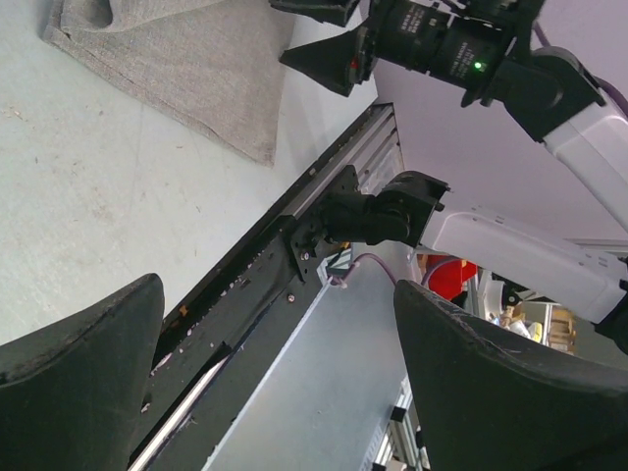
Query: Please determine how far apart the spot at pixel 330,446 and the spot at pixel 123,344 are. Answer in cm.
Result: 58.4 centimetres
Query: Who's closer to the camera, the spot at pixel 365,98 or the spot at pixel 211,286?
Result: The spot at pixel 211,286
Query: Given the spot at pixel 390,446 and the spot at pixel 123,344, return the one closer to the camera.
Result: The spot at pixel 123,344
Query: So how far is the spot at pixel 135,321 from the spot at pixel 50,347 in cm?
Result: 3.7 centimetres
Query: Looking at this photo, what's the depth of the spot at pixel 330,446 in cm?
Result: 61.5 centimetres
